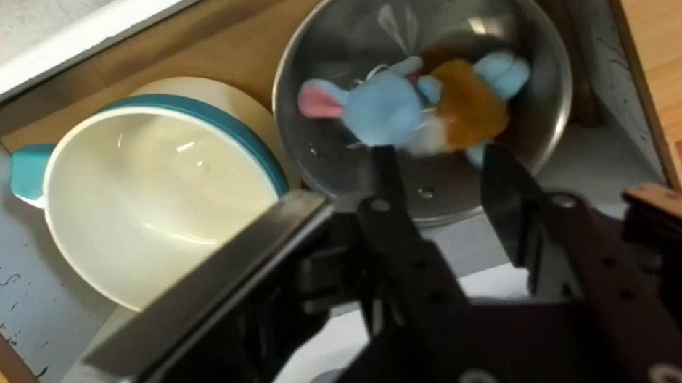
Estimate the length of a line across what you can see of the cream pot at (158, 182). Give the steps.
Physical size ≈ 12.7 cm
Edges: (57, 247), (251, 98)
Size in pixels = √((251 − 57)² + (247 − 98)²) = 245 px
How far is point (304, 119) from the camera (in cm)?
26.2
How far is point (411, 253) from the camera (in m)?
0.100
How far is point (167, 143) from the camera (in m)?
0.317
